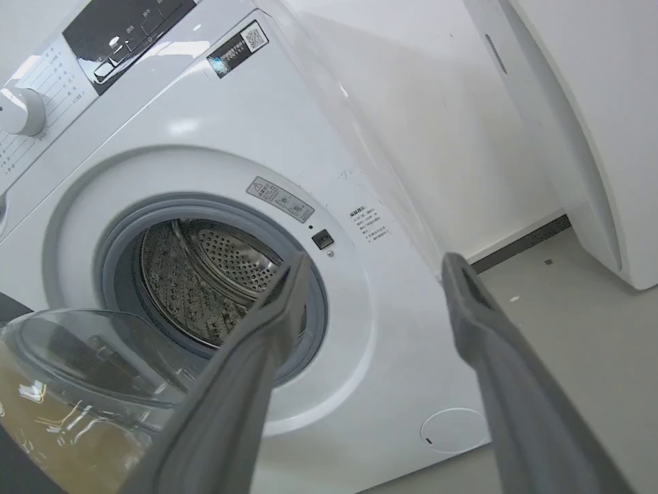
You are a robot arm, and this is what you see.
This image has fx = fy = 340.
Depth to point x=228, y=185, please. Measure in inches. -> Roughly 17.1 in from the viewpoint.
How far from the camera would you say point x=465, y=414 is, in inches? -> Depth: 20.6 in.
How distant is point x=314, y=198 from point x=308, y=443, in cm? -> It comes to 44.0 cm.
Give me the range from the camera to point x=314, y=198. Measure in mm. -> I'd say 404 mm.
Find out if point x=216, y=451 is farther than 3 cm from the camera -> yep
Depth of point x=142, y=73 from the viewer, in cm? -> About 38.9 cm from the camera.
